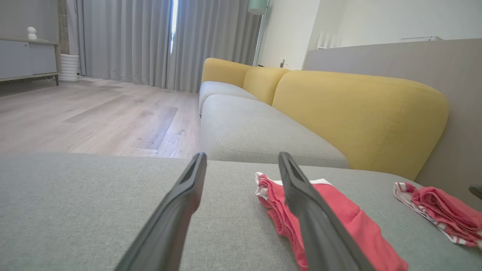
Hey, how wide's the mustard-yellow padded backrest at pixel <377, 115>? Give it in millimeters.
405 mm
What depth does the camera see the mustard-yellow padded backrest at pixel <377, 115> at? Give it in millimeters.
694 mm
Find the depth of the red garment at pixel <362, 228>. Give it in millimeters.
234 mm
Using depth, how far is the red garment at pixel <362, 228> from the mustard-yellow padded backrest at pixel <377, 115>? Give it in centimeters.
62.8 cm
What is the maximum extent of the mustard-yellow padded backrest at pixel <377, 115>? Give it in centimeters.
109.4 cm
